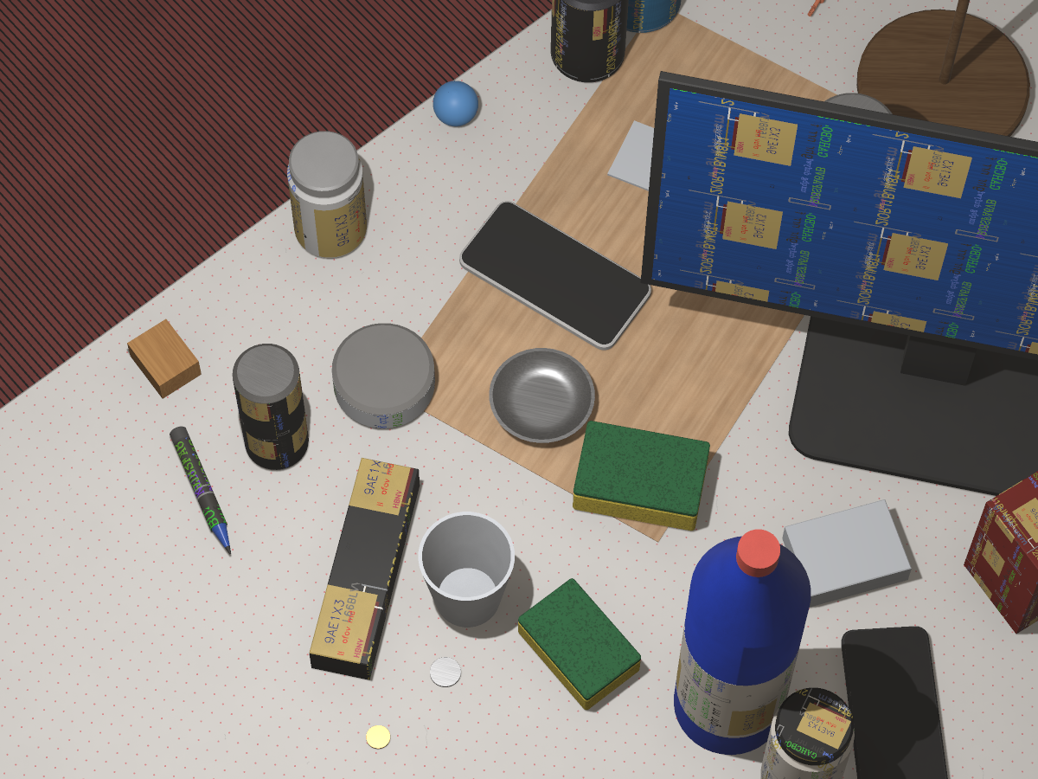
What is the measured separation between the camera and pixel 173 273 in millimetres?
3337

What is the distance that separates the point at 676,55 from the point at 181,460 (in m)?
0.579

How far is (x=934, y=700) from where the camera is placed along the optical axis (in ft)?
7.724

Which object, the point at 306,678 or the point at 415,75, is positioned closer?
the point at 306,678

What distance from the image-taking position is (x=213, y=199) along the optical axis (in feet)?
11.088

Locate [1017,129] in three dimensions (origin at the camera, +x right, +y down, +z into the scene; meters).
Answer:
(0.437, -0.228, 2.598)

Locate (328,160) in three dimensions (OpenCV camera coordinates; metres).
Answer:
(-0.157, -0.189, 2.444)

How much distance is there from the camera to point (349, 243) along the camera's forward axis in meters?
2.520

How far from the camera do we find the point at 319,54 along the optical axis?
136.48 inches

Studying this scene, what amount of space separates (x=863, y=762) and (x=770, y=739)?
121 millimetres

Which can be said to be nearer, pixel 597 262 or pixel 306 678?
pixel 306 678

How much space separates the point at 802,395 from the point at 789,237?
8.33 inches

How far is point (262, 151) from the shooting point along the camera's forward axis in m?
3.408

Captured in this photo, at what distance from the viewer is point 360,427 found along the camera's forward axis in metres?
2.467

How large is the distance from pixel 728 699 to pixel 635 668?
0.142 metres

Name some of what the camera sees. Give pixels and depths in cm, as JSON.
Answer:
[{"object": "can", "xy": [271, 406], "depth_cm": 233.8}, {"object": "coin", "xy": [445, 672], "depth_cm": 237.0}]

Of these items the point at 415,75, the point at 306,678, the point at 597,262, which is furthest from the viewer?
the point at 415,75

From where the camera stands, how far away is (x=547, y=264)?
2526 mm
